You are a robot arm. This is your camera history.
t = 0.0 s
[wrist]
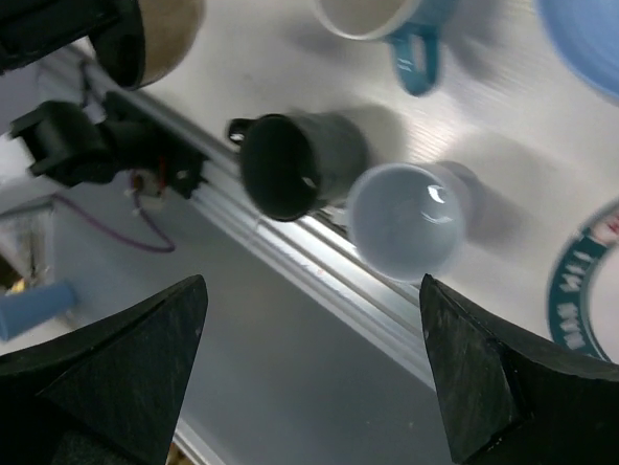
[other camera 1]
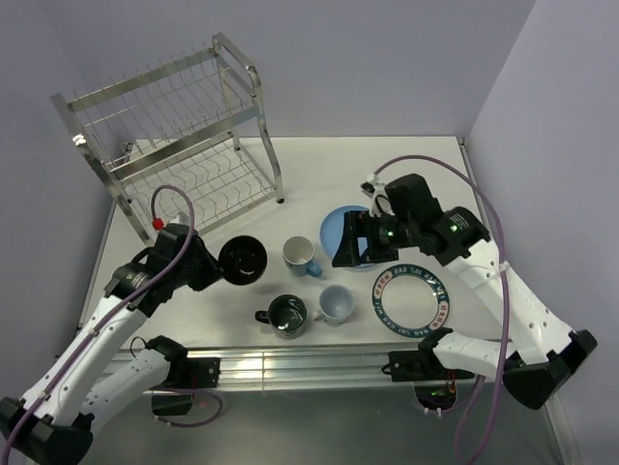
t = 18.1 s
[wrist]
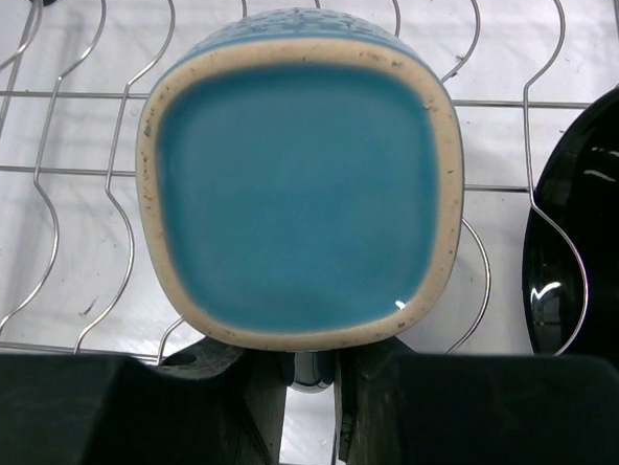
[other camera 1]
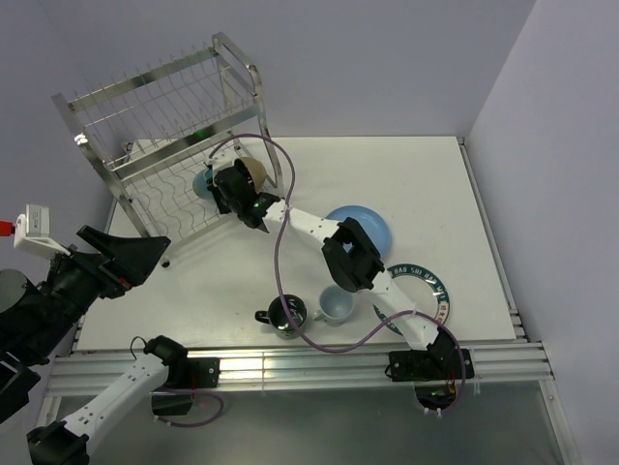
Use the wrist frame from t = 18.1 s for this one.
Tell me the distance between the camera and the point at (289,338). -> 73 mm
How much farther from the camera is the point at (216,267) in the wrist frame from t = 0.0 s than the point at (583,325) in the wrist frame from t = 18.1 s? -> 404 mm
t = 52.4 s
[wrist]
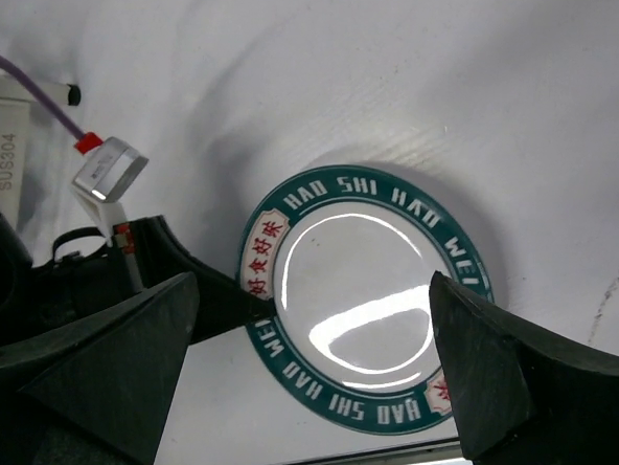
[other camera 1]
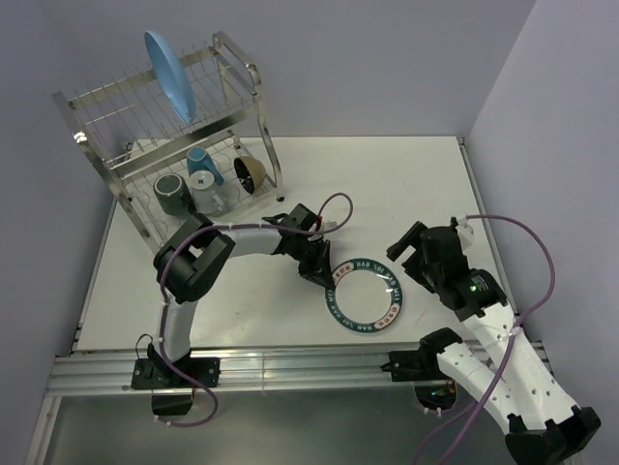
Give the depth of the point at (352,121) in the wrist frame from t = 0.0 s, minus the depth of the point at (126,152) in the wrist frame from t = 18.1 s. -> 126 mm
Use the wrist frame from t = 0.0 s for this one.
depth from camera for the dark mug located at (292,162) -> 400 mm
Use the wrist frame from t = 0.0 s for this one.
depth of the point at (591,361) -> 72 mm
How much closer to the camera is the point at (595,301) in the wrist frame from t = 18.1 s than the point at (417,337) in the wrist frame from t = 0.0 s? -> 251 mm
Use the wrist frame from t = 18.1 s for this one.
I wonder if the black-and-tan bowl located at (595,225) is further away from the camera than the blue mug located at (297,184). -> Yes
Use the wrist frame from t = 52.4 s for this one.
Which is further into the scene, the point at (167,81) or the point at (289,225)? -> The point at (167,81)
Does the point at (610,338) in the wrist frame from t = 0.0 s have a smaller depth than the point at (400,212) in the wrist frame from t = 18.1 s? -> No
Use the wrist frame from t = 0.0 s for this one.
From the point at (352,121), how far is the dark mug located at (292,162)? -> 70 mm
